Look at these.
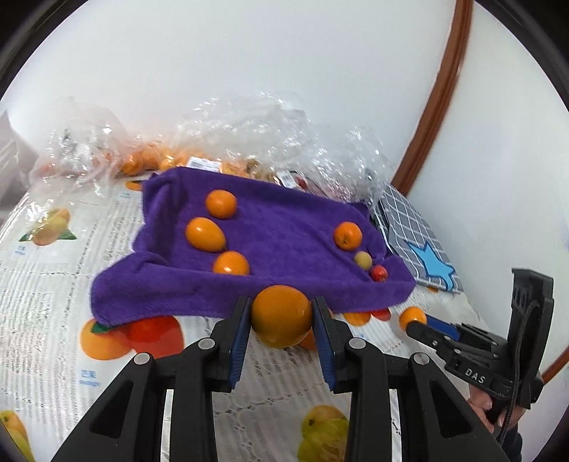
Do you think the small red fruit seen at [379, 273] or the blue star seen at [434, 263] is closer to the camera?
The closer one is the small red fruit.

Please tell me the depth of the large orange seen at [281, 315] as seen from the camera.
Close to 4.0in.

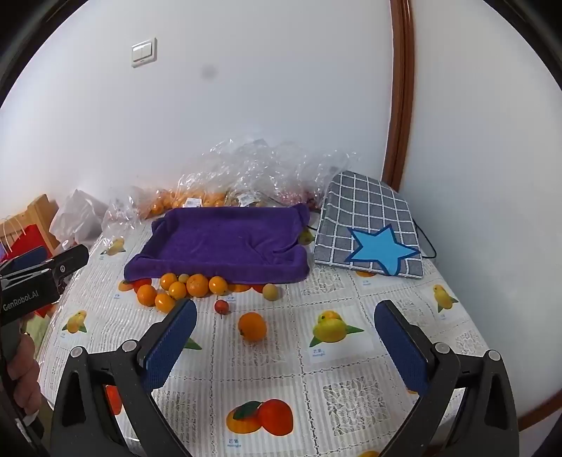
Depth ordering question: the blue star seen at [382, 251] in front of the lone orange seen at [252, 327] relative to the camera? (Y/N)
N.

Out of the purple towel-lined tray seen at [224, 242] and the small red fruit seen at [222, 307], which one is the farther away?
That's the purple towel-lined tray.

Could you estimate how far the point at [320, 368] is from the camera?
Roughly 10.1in from the viewpoint.

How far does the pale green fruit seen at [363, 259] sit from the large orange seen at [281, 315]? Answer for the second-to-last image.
I'd say 8.6in.

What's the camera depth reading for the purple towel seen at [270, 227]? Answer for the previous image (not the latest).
The purple towel seen at [270, 227] sits about 11.8in away.

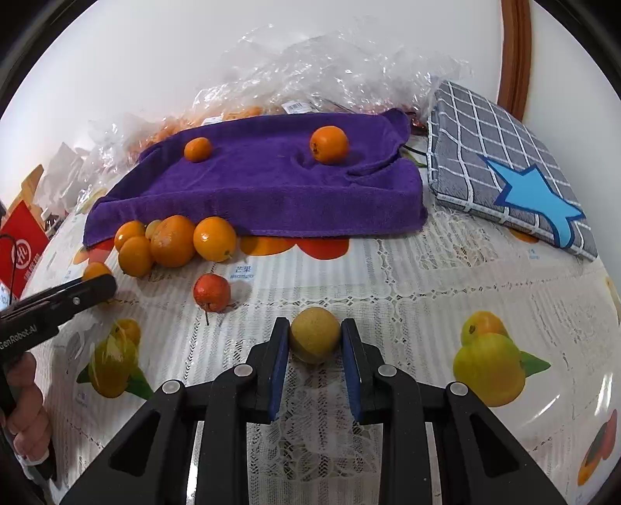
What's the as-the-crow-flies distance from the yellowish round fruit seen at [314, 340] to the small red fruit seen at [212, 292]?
About 2.7in, straight-line.

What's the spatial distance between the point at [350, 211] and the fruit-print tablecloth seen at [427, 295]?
I'd say 3.0in.

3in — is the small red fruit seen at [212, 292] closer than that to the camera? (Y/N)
N.

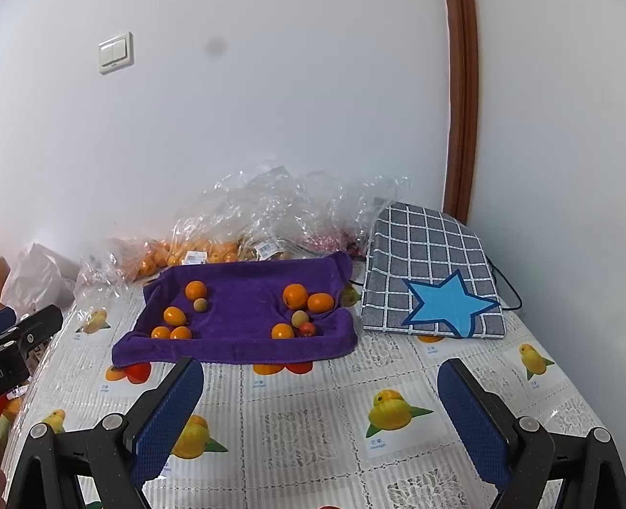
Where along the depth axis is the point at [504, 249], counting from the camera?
The point at [504, 249] sits about 23.0in away.

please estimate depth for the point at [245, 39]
Somewhere near 20.1in.

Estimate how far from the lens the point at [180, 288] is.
21.3in from the camera.

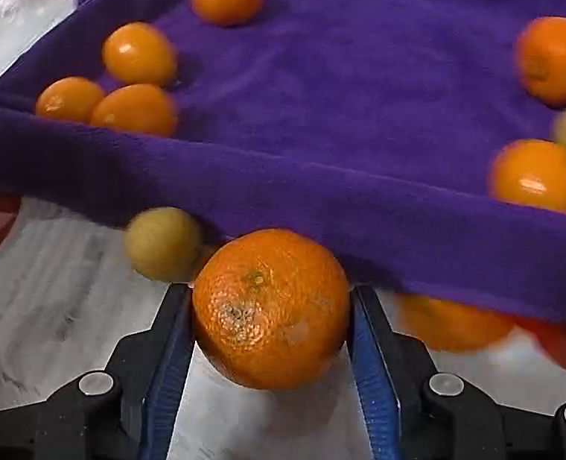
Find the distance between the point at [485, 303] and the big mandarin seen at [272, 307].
Close to 2.9in.

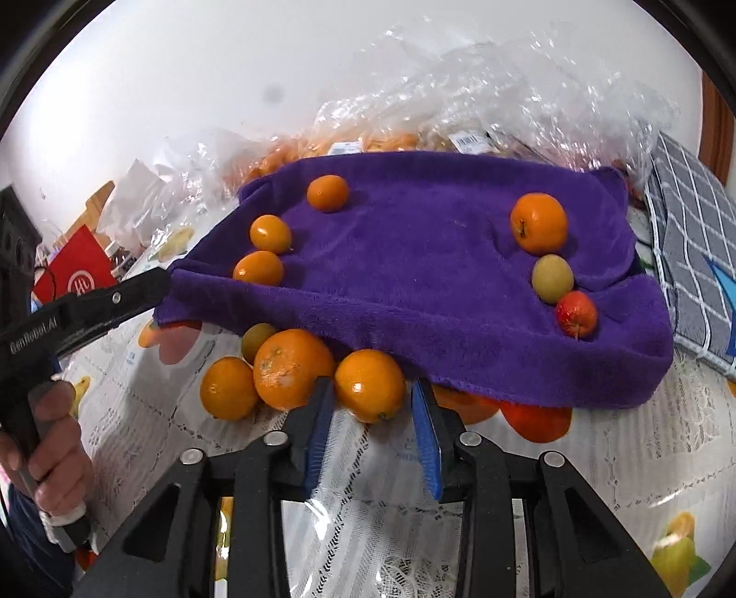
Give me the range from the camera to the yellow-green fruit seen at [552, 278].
Close to 5.2in.

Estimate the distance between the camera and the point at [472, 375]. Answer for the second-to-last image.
Its depth is about 5.1in.

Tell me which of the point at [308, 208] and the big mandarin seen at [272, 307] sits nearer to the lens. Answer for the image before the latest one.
The big mandarin seen at [272, 307], it seems.

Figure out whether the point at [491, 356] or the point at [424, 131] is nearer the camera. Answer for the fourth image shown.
The point at [491, 356] sits closer.

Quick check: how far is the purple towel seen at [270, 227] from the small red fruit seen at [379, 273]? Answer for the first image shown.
Close to 6.3in.

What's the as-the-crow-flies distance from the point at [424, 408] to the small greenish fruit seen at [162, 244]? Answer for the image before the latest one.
Close to 3.8in.

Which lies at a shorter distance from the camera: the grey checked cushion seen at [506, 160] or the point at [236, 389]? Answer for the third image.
It looks like the point at [236, 389] is nearer.

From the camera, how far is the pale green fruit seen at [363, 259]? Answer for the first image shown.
About 11.3in.

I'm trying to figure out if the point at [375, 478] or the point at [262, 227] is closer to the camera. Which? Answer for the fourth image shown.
The point at [375, 478] is nearer the lens.

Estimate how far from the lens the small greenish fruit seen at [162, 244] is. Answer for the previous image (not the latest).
Depth: 5.7in.

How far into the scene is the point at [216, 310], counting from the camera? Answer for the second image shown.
Estimated at 12.6in.

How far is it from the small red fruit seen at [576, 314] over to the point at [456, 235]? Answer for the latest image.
About 4.3in, straight-line.

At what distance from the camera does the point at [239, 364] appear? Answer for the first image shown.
It's 3.0in away.

